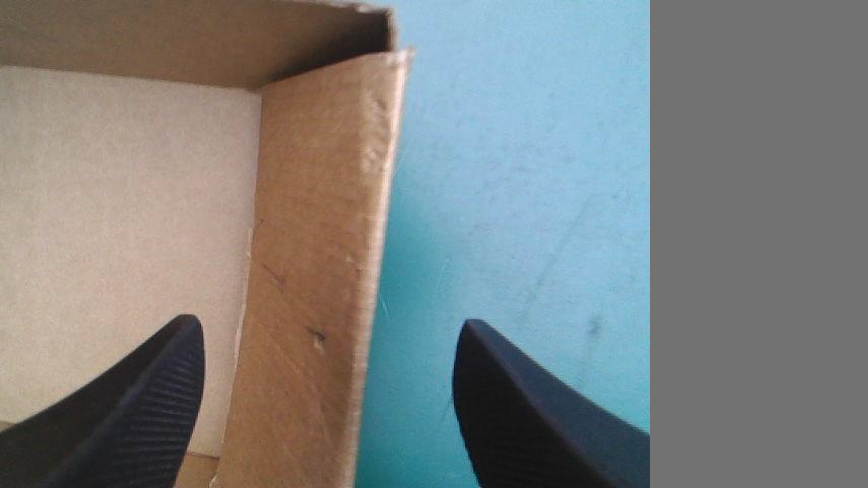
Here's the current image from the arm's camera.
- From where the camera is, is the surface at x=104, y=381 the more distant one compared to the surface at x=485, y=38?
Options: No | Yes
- No
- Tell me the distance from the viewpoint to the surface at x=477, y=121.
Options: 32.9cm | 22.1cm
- 22.1cm
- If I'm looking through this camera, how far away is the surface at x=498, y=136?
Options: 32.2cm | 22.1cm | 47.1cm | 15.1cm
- 22.1cm
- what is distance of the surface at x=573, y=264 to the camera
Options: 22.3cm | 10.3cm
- 22.3cm
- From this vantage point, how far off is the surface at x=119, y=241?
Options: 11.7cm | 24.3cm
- 24.3cm
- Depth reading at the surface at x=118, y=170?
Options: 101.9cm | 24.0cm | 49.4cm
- 24.0cm
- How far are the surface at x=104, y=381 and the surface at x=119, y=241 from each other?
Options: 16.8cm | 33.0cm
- 16.8cm
